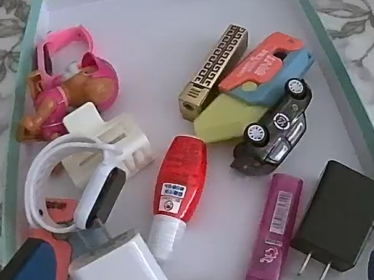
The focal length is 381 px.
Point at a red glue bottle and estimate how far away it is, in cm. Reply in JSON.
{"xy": [179, 183], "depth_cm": 21.3}
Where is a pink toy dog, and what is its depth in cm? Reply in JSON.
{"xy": [63, 97], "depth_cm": 23.3}
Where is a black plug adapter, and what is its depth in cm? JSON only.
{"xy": [337, 218], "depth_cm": 19.2}
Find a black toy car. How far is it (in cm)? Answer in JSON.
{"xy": [276, 127], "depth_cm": 21.9}
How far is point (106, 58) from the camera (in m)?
0.291
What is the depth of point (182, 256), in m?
0.211
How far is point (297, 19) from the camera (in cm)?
30.7
